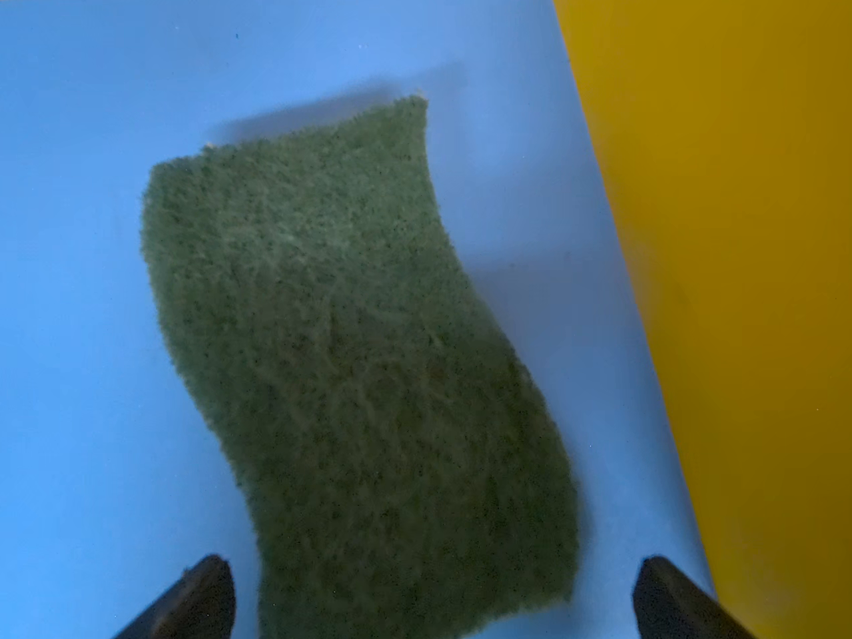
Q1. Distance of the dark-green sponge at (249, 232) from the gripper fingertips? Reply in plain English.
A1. Straight-line range from the fingertips to the dark-green sponge at (249, 232): 8.1 centimetres.

